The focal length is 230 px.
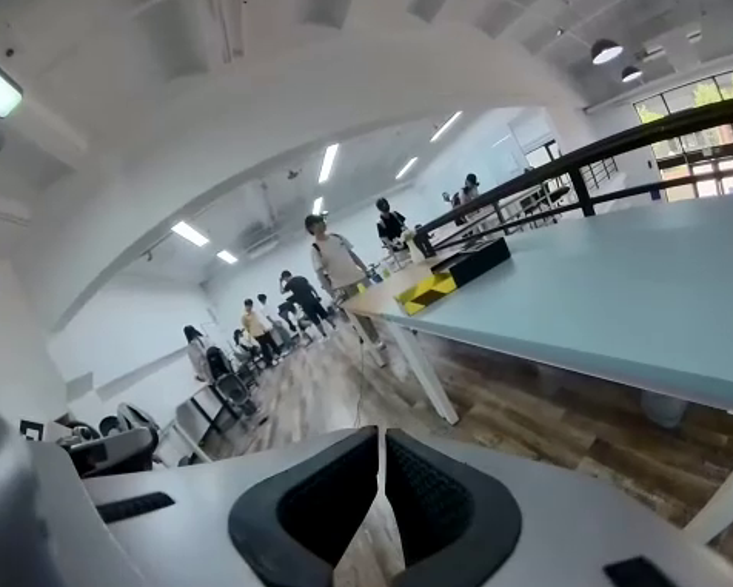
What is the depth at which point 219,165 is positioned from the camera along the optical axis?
1593mm

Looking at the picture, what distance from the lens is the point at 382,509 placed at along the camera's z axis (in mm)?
829

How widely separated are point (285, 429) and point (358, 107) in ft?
10.567

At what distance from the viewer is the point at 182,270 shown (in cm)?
455.6

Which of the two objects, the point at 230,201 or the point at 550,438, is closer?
the point at 550,438

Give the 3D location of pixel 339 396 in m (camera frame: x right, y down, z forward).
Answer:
(-0.271, 0.995, 2.113)

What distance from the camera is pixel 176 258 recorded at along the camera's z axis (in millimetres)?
4001

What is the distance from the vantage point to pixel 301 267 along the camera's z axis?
18.876 ft

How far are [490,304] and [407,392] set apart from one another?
129.3 centimetres

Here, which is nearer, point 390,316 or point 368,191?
point 390,316

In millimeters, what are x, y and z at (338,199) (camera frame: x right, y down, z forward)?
(-722, -2345, 5623)

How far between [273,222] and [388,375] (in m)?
5.183

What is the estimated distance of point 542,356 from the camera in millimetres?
304

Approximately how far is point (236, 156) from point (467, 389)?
2414mm

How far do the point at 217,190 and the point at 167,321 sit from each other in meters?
3.262

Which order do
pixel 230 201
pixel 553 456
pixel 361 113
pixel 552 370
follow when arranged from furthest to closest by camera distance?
pixel 230 201 → pixel 361 113 → pixel 552 370 → pixel 553 456

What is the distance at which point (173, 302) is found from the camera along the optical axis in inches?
155.48

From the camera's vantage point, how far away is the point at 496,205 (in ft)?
8.156

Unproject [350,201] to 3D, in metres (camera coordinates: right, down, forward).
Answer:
(-0.416, -2.306, 5.632)

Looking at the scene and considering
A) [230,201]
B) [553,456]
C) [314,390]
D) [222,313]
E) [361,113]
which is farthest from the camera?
[222,313]

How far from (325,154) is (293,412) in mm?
3684

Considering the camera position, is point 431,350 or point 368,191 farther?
point 368,191

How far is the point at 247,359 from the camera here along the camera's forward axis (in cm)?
478.9
